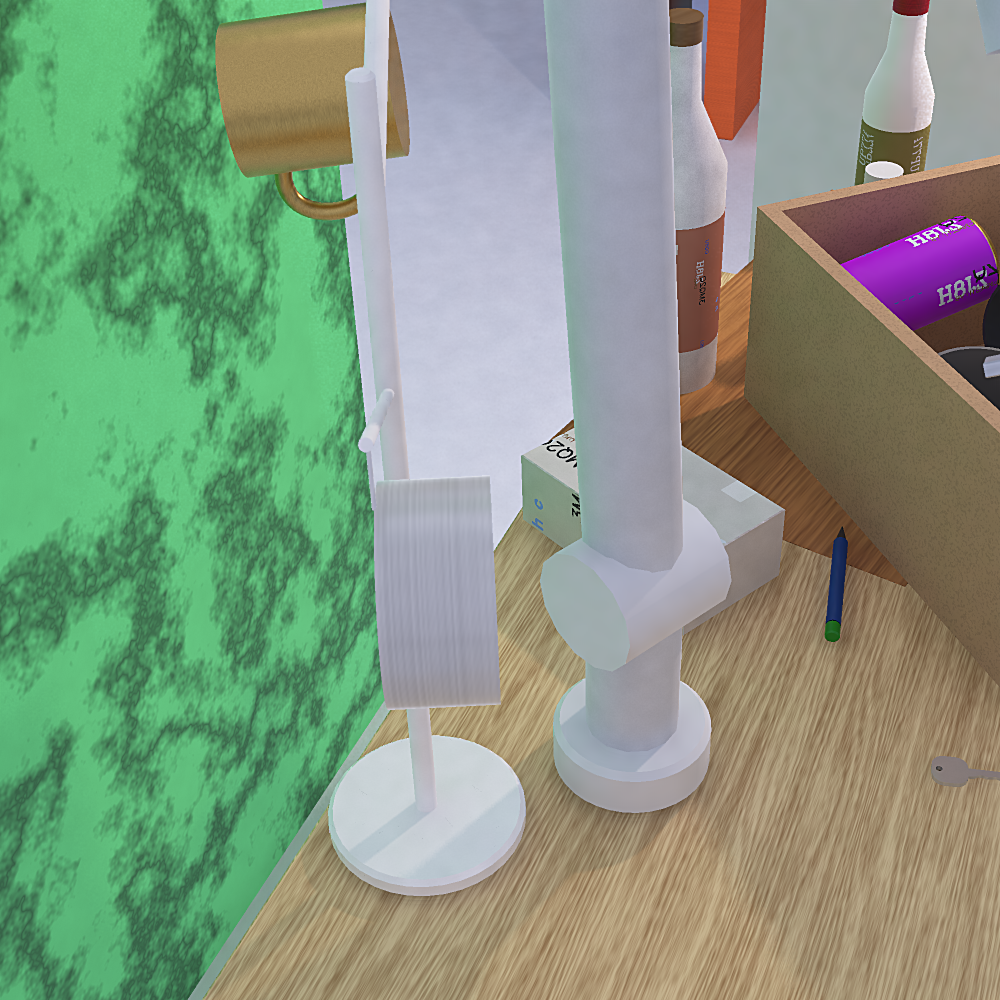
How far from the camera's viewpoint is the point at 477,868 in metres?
0.919

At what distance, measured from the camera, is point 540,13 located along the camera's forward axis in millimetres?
3739

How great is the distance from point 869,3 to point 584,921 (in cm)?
102.8

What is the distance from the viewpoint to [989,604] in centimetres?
102.3

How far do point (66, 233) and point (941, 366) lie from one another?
2.081 ft

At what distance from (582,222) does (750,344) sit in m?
0.529

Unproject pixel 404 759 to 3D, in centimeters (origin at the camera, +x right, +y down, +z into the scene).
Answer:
(-5.8, 15.8, 98.5)

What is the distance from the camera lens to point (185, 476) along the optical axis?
143.0 cm

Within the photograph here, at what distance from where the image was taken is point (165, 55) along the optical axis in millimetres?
1262

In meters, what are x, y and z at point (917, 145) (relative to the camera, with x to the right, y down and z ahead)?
(0.368, -0.312, 1.423)

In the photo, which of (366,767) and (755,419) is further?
(755,419)

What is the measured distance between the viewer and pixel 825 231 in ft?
3.995

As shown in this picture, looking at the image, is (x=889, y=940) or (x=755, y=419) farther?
(x=755, y=419)

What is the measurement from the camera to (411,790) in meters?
0.965

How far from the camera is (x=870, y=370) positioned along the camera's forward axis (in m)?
1.096

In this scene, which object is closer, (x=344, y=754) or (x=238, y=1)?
(x=238, y=1)

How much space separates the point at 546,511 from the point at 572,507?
3.5cm
